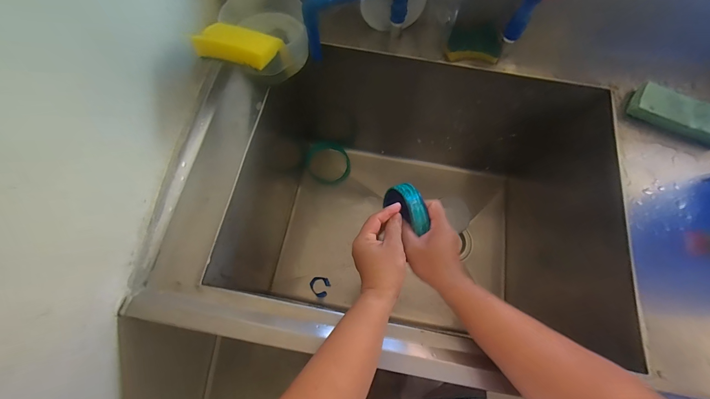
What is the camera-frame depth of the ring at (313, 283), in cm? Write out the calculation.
Opposite edges: (309, 285), (330, 285)
True size across the view ≈ 5.5 cm
Apparent size = 330 − 309 = 21 px
Focal length ≈ 300 px
Depth = focal length × true size ÷ apparent size = 300 × 5.5 ÷ 21 = 78.6 cm
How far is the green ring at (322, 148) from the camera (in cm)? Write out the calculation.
Opposite edges: (304, 163), (351, 163)
True size across the view ≈ 14.1 cm
Apparent size = 351 − 304 = 47 px
Depth = focal length × true size ÷ apparent size = 300 × 14.1 ÷ 47 = 90.0 cm
